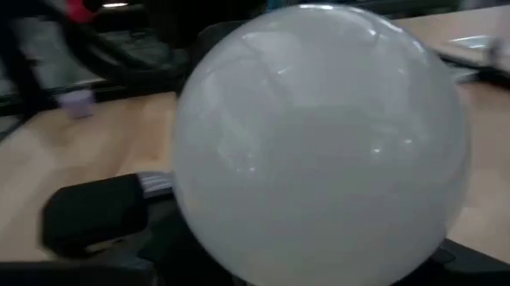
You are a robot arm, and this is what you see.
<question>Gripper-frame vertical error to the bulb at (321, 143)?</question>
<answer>3.9 cm up.</answer>
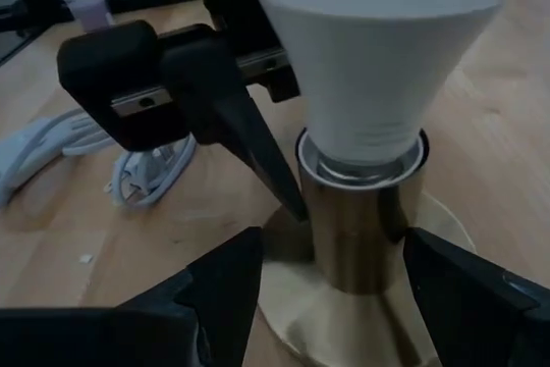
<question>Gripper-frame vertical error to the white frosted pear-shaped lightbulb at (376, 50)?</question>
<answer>5.8 cm up.</answer>
